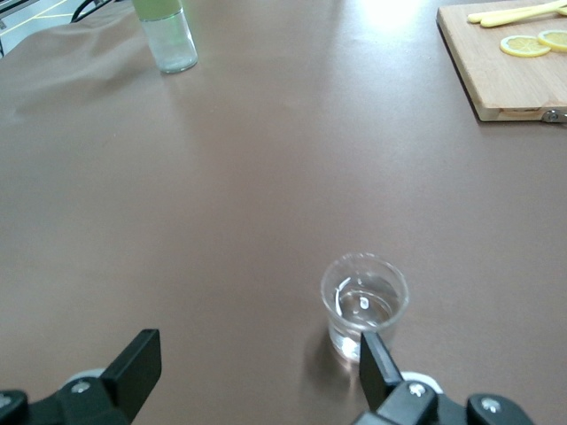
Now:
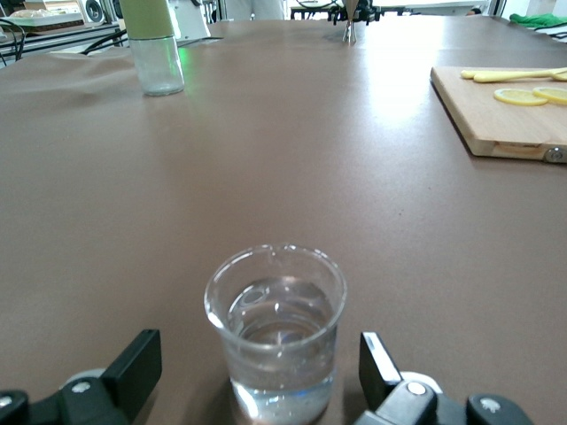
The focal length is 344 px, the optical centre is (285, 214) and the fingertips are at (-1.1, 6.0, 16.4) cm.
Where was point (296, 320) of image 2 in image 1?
[374, 299]
